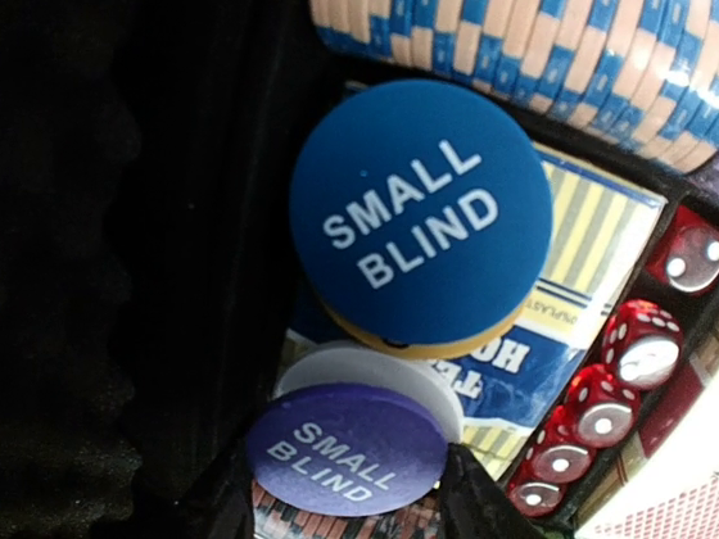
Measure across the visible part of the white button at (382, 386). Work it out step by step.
Actual span ≈ 4.0 cm
Edge pixels: (293, 363), (462, 408)
Apparent span = √((462 - 293)² + (408 - 363)²) = 175 px
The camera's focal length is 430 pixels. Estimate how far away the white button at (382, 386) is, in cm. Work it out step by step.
Distance from the camera = focal length · actual span / apparent span = 430 · 4.0 / 175 = 9.8 cm
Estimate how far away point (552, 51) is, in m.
0.052
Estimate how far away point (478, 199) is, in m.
0.069
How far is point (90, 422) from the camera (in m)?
0.092
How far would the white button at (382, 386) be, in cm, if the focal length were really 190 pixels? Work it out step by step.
Distance from the camera = focal length · actual span / apparent span = 190 · 4.0 / 175 = 4.3 cm
